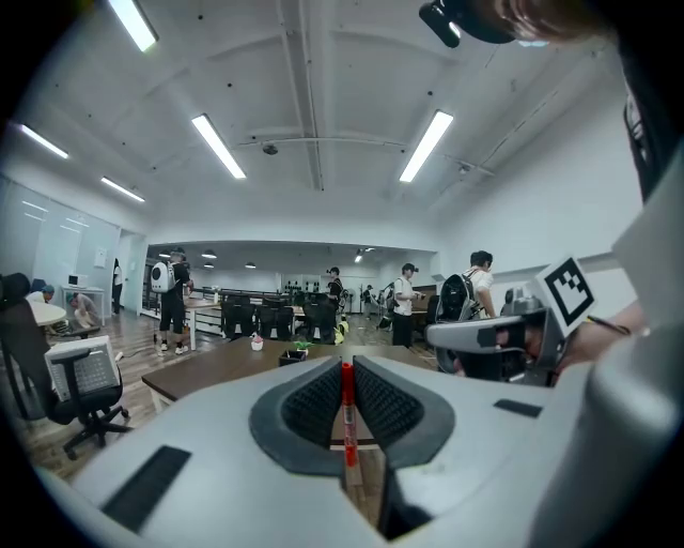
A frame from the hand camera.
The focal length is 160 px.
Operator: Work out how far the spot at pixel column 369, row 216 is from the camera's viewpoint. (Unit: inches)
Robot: 133.5 inches
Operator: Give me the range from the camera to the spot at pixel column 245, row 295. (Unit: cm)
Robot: 217.8 centimetres
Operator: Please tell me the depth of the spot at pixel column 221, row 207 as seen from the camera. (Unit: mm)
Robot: 3302 millimetres
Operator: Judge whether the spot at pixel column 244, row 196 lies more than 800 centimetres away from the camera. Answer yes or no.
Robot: no
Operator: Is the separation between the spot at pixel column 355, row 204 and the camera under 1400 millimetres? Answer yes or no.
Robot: no
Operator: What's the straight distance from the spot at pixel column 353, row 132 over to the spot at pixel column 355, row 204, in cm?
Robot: 156.4 centimetres
